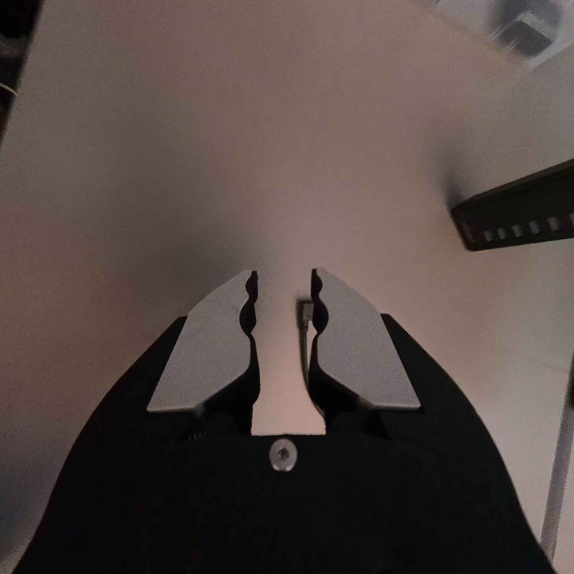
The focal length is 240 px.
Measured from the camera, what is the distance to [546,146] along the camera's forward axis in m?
0.274

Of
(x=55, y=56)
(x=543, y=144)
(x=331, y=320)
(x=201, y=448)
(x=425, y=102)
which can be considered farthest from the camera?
(x=543, y=144)

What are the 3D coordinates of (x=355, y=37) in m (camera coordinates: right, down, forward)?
(0.064, -0.231, 0.223)

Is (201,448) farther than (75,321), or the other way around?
(75,321)

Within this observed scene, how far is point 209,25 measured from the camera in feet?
0.640

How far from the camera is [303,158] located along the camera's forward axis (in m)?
0.214

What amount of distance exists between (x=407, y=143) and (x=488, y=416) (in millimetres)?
298

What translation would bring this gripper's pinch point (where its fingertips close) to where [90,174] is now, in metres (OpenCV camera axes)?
(-0.144, -0.076, 0.033)

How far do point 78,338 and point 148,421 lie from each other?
16.7cm

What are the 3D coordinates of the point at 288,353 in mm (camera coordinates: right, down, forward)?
(1, 58, 212)

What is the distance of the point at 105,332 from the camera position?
0.181 meters

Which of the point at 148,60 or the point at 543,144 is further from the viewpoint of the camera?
the point at 543,144

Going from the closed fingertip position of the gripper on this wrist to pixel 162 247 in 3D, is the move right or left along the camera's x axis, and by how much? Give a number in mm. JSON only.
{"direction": "left", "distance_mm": 97}

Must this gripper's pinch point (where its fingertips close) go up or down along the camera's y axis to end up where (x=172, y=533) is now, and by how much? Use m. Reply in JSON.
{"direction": "down", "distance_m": 0.048}

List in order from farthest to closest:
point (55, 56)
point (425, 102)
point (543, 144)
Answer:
point (543, 144), point (425, 102), point (55, 56)

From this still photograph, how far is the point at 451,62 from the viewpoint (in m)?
0.246

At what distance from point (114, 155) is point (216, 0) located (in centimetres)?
15.3

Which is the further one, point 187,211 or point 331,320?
point 187,211

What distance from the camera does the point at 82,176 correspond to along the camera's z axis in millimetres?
177

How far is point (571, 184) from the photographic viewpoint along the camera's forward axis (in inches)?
6.30

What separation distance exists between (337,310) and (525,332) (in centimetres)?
30.4

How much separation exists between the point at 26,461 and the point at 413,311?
333 millimetres

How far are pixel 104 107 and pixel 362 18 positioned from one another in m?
0.240

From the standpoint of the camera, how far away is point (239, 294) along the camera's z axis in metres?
0.106

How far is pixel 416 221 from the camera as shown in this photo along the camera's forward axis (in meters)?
0.239

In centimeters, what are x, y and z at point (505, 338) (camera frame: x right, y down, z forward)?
(23.9, 5.6, 26.4)

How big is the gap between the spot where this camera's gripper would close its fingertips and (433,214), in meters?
0.190
